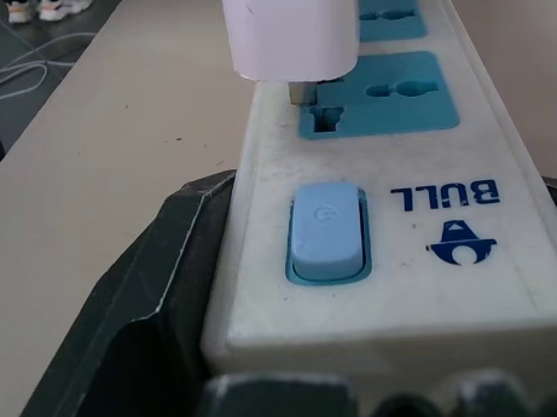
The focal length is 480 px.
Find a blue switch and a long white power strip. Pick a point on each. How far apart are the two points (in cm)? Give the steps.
Blue switch: pixel (325, 254), depth ≈ 6.8 cm
Long white power strip: pixel (450, 302), depth ≈ 6.4 cm
Offset across the image ≈ 1.8 cm
Depth offset = 6.8 - 6.4 = 0.4 cm
Straight-line distance = sqrt(offset across the image^2 + depth offset^2) = sqrt(1.8^2 + 0.4^2) = 1.8 cm
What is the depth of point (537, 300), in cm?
6.3
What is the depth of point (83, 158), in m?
0.168
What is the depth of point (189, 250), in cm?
6.8
